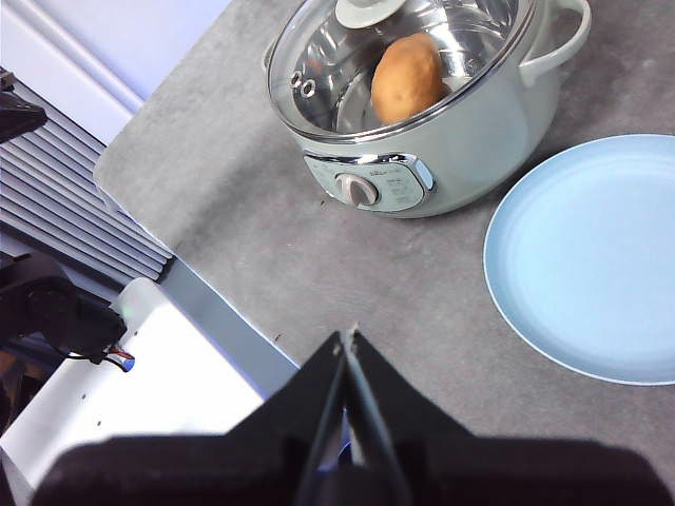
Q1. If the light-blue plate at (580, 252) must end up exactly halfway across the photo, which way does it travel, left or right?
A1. left

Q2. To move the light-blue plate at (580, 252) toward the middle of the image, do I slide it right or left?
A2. left

